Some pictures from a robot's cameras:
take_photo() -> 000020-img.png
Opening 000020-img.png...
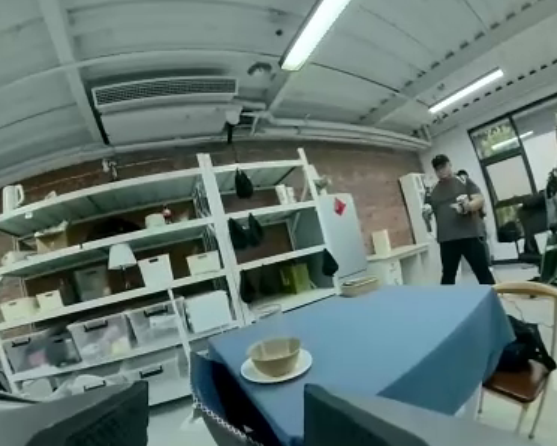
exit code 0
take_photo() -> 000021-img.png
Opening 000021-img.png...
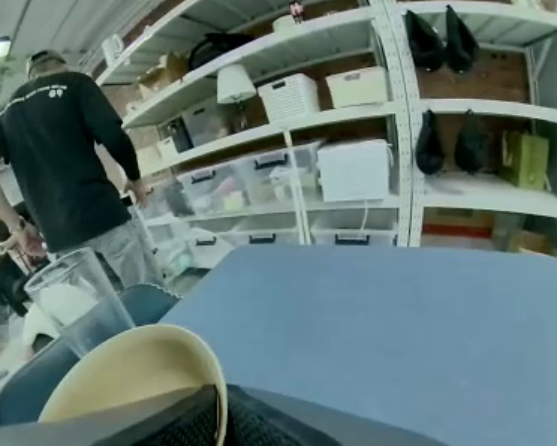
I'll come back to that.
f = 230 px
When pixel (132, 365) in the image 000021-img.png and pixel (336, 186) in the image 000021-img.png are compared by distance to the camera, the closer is pixel (132, 365) in the image 000021-img.png.
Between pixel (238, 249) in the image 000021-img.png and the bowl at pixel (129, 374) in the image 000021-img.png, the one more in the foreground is the bowl at pixel (129, 374) in the image 000021-img.png.
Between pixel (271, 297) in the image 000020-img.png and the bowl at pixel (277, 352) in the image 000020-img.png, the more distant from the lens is pixel (271, 297) in the image 000020-img.png.
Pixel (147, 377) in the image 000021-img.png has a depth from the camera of ten centimetres.
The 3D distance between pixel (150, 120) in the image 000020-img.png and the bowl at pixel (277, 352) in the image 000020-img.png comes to two hundred thirty-two centimetres.
